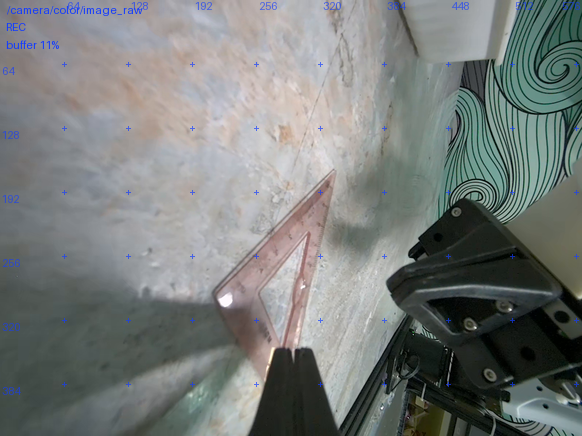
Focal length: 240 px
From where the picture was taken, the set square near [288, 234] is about 4 in away.
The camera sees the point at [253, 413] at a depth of 4 in.
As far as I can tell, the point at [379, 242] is 9 in from the camera.
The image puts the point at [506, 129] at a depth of 24 in.
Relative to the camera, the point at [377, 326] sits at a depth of 11 in.
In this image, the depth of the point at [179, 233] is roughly 3 in.
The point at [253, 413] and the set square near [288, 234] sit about 3 in from each other.
